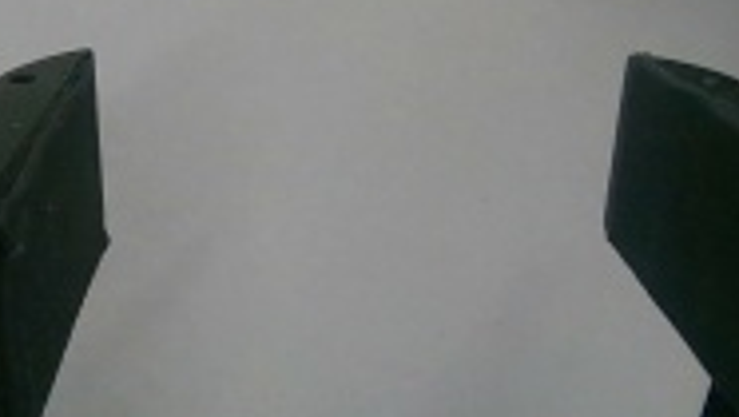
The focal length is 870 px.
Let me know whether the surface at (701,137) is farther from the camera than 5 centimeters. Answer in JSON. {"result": true}
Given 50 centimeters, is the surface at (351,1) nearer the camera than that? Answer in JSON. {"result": true}
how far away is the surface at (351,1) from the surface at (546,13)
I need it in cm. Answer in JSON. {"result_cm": 6.6}
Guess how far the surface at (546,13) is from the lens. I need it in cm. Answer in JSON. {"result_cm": 25.2}
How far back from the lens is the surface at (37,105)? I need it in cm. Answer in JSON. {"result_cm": 8.5}
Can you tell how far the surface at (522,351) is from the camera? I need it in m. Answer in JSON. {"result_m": 0.198}
